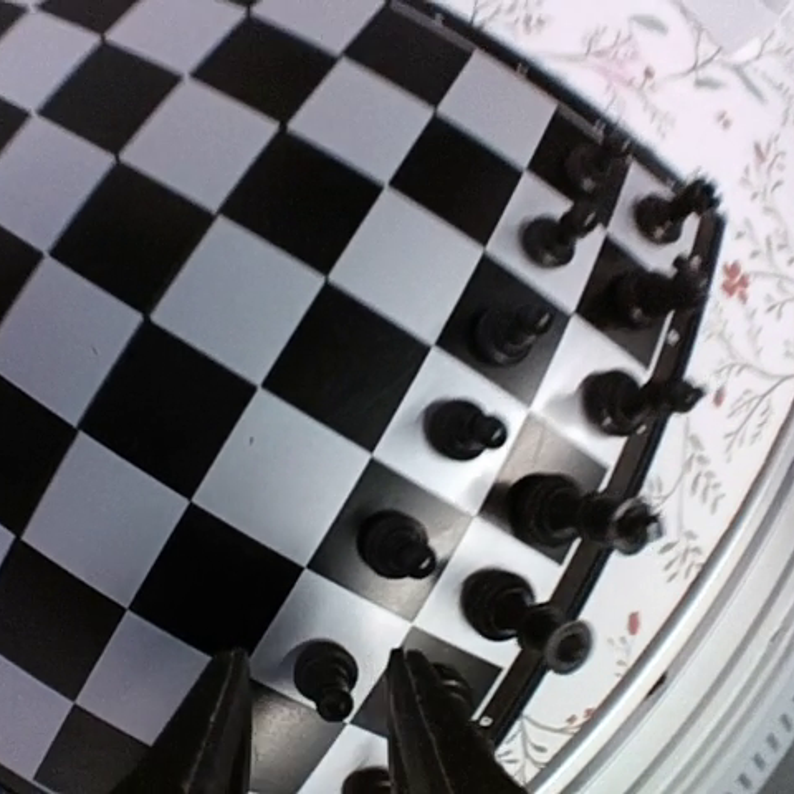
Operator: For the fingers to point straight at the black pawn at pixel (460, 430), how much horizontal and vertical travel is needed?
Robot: 3.3 cm right; 2.2 cm up
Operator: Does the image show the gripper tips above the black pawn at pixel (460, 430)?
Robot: no
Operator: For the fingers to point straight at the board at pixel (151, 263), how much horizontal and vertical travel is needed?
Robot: 4.2 cm left; 5.8 cm up
